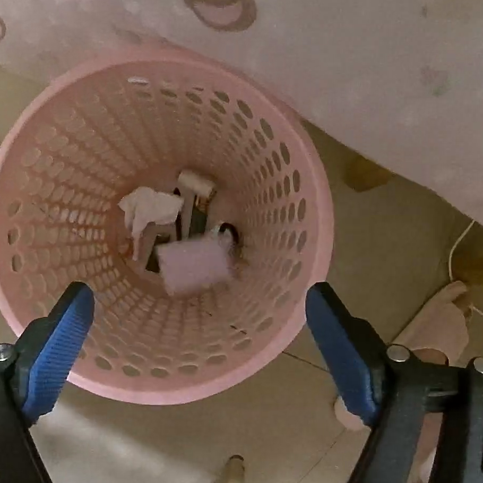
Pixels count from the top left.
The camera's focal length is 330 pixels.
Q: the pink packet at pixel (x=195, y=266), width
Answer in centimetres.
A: I'd estimate 8.8 cm.
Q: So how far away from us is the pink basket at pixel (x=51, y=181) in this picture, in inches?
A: I'd say 10.6 in.
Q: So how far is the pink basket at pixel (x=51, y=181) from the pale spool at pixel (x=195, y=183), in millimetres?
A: 185 mm
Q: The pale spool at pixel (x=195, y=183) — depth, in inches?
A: Looks like 16.0 in.
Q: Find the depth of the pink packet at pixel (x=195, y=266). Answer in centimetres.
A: 39.2 cm, roughly.
